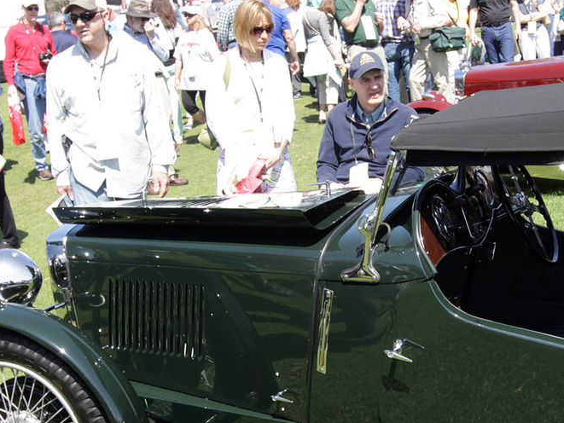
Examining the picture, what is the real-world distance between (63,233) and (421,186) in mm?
1958

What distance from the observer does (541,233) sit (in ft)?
11.6

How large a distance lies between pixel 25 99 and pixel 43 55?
1.51 m

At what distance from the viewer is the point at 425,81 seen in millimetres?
11344

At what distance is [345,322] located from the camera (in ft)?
9.64

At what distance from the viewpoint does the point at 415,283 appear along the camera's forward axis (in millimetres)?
2790

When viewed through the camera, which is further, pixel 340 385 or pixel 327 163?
pixel 327 163

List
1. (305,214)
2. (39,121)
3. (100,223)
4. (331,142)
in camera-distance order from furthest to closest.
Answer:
(39,121)
(331,142)
(100,223)
(305,214)

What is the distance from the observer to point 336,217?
10.9 feet

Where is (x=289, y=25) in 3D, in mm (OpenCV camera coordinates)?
(160, -3006, 13641)

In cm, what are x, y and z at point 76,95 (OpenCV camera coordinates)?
(-122, -69, 527)

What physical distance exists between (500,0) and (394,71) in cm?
174

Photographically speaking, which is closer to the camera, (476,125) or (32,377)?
(476,125)

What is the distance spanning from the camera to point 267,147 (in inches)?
217

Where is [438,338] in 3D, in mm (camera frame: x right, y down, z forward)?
(532, 432, 2738)

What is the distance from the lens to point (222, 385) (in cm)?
336

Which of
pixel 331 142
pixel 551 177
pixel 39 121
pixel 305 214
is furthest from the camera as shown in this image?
pixel 39 121

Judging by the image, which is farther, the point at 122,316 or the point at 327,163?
the point at 327,163

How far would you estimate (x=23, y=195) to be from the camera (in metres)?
11.2

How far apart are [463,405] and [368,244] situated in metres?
0.65

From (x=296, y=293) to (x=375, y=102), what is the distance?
205 centimetres

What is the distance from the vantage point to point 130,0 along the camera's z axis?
10.9 m

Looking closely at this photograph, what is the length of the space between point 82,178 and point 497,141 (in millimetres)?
3370
